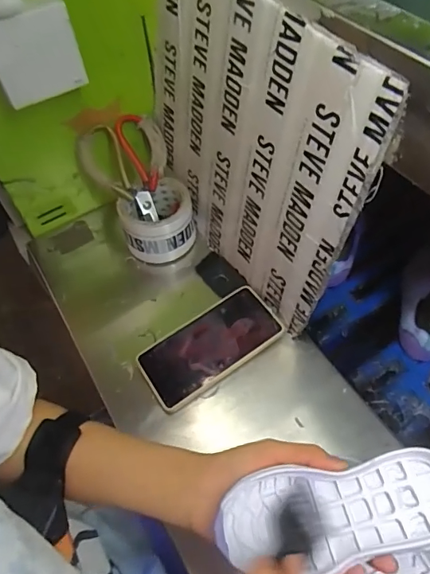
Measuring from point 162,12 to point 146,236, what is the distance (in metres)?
0.265

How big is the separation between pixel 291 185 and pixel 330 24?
14.6 centimetres

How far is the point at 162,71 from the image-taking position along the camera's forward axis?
539 millimetres

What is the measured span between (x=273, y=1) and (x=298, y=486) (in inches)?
15.08

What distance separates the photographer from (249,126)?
0.441 meters

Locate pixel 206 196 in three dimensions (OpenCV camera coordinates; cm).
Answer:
(-1.1, -12.2, 58.5)

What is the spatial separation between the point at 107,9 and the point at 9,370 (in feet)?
1.375

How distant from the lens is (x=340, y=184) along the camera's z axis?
36.9 centimetres

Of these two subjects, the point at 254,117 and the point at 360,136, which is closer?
the point at 360,136

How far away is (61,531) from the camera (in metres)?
0.360

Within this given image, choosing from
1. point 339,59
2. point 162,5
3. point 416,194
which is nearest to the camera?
point 339,59

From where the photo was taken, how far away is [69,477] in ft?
1.233

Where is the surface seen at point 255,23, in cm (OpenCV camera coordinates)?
(3.6, -23.4, 37.8)

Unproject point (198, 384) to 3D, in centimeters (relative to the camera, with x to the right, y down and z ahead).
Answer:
(-1.8, 10.7, 50.6)

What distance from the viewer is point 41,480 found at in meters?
0.377

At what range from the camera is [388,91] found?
0.298 meters

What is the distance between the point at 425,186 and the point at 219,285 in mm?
324

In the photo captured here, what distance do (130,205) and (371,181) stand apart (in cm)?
35.0

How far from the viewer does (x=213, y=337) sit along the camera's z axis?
0.533m

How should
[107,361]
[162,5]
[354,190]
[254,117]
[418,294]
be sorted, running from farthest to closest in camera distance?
[107,361] > [418,294] > [162,5] > [254,117] > [354,190]

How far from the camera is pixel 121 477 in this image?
373mm

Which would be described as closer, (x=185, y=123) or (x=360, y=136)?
(x=360, y=136)

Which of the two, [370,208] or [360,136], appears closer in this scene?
[360,136]
